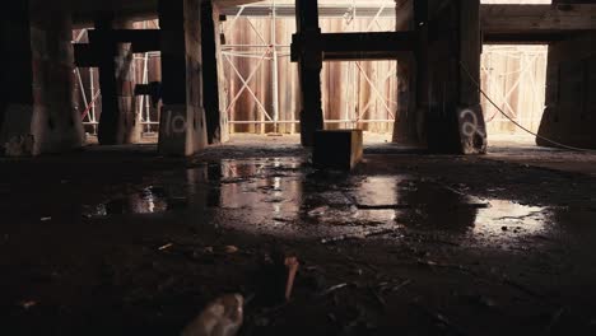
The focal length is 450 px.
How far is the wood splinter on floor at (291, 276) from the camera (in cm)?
134.4
